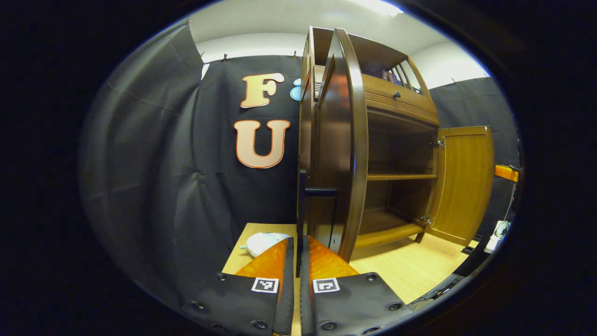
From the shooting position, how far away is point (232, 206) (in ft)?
2.638

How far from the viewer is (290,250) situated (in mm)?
116

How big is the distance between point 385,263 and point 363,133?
24.46 inches

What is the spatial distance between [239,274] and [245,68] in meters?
1.098

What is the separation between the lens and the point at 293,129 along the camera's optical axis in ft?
2.517

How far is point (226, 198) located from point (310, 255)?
816mm

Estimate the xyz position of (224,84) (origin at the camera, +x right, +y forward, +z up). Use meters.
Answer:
(-0.455, 0.708, 0.607)

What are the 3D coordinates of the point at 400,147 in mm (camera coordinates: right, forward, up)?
(567, 675, 138)

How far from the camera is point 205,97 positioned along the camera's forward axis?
2.187ft

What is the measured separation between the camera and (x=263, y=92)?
763 millimetres

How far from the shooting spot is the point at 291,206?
2.733ft

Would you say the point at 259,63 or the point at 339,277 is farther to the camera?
the point at 259,63

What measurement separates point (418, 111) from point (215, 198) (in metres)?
1.036

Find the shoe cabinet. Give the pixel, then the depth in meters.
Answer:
(397, 112), 0.330 meters

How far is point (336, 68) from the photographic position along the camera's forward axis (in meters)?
0.150

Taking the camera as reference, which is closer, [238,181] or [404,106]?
[404,106]

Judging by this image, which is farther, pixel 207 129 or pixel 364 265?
pixel 207 129

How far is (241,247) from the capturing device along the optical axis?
507 mm
